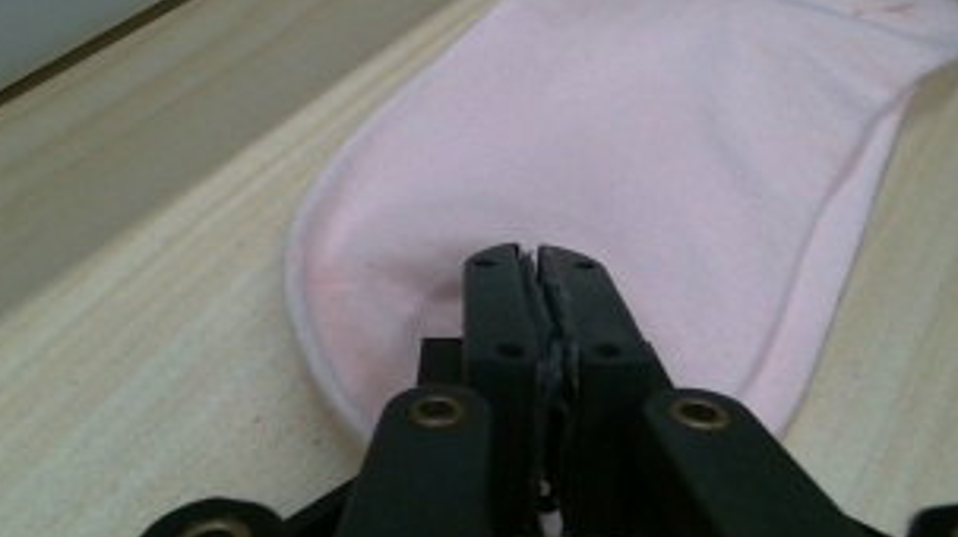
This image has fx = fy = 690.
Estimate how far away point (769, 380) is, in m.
0.11
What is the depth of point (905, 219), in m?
0.14
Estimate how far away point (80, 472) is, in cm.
10.1
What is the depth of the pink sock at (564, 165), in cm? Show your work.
Actual span ≈ 9.2 cm
Opposite edges: (407, 92), (840, 293)
Span in pixels = √((840 - 407)² + (293 - 92)²) = 477 px
Distance = focal length × actual span / span in pixels = 690 × 9.2 / 477 = 13.3 cm
